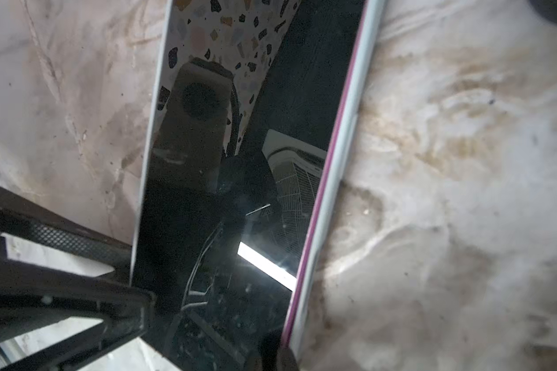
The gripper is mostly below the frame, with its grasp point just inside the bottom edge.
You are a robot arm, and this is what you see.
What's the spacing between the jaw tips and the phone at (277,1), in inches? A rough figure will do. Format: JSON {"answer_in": 4}
